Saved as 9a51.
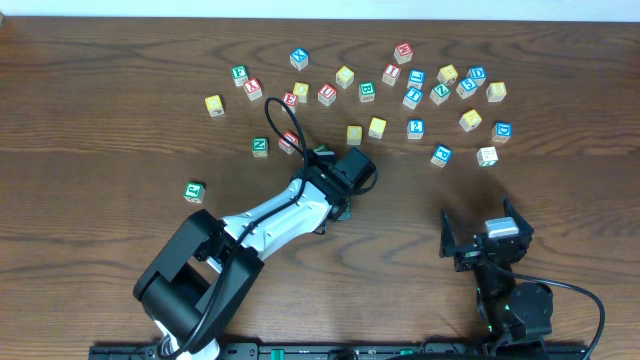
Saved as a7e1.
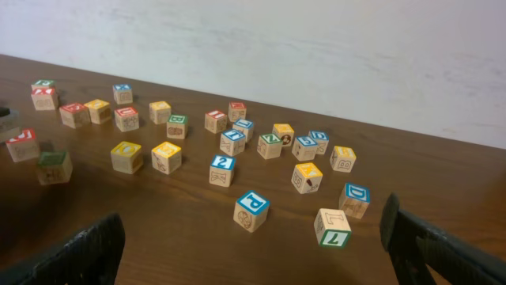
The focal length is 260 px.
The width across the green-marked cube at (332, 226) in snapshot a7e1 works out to 4.2 centimeters.
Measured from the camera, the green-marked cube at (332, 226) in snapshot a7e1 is 28.3 centimeters away.
